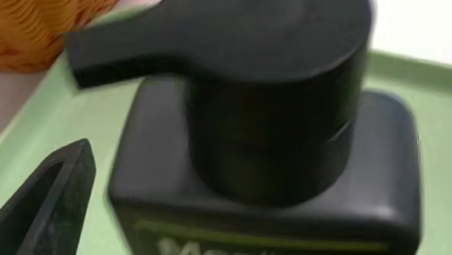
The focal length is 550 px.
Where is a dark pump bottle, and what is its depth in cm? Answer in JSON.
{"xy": [264, 193], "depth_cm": 10.0}
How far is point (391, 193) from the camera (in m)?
0.105
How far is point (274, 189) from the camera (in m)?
0.099
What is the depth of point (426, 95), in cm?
25.4
